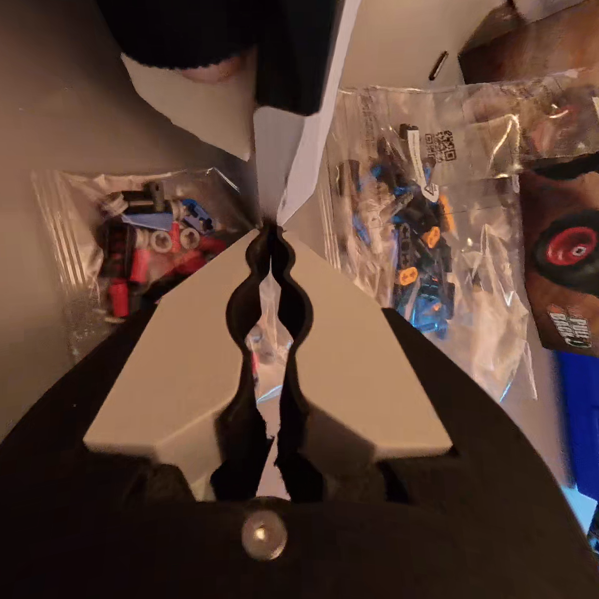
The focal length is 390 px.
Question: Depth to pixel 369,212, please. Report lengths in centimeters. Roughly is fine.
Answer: I'd say 19 centimeters.

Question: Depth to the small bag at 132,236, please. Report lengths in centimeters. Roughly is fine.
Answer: I'd say 12 centimeters.

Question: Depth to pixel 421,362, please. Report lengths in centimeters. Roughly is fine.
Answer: I'd say 8 centimeters.

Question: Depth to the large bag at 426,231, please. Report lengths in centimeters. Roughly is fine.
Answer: I'd say 22 centimeters.

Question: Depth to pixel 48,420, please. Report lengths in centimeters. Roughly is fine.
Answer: I'd say 7 centimeters.

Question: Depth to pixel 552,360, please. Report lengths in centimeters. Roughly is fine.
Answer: I'd say 38 centimeters.

